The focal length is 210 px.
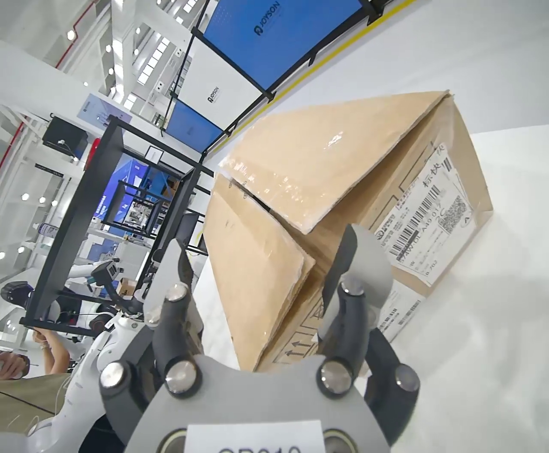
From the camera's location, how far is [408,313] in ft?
0.73

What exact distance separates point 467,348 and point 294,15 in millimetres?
2550

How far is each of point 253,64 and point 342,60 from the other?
114.0cm

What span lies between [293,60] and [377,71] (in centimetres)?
122.5

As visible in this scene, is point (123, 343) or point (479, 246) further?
point (123, 343)

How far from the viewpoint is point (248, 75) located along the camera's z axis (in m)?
2.53

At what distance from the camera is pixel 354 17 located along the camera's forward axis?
1630 millimetres

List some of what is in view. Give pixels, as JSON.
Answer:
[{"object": "box", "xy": [326, 163]}]

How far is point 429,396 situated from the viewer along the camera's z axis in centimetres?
18.9

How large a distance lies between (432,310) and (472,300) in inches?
1.53

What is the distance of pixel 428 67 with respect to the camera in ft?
3.35

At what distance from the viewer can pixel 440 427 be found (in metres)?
0.17

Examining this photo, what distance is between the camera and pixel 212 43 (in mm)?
2237

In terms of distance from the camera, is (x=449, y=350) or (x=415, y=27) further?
(x=415, y=27)

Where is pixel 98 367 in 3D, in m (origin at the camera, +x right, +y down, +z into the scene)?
(-0.340, 0.289, 0.398)

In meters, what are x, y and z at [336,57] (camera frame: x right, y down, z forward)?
(0.624, -1.529, 1.830)

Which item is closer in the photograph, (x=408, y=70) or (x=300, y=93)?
(x=408, y=70)

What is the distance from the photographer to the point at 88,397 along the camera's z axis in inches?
15.23
